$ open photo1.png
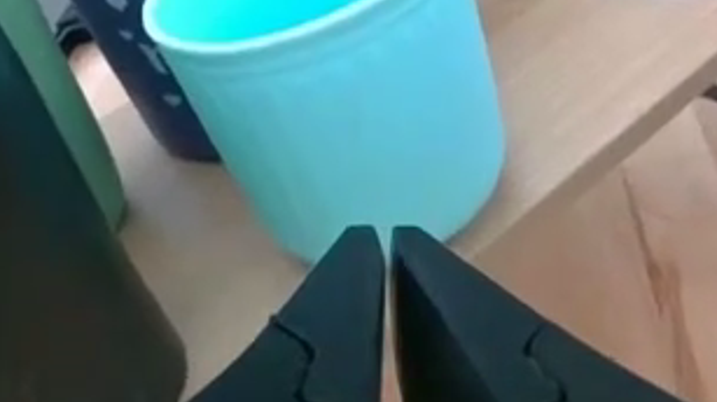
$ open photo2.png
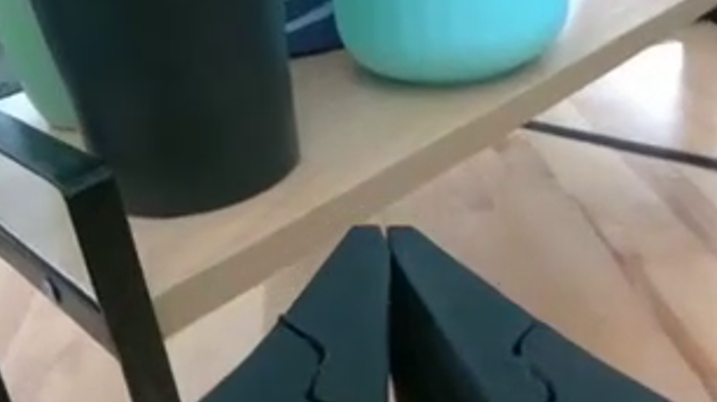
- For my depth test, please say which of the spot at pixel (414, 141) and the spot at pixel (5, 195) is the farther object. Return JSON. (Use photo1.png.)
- {"estimate": "spot at pixel (414, 141)"}
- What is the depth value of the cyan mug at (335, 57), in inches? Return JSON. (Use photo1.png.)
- {"estimate_in": 6.7}
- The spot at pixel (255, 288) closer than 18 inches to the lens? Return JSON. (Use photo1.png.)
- {"estimate": true}
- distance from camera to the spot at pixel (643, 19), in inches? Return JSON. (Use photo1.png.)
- {"estimate_in": 11.0}
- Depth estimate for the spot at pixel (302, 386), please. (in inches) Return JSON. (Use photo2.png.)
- {"estimate_in": 2.5}
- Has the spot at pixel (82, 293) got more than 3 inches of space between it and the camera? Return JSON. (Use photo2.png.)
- {"estimate": true}
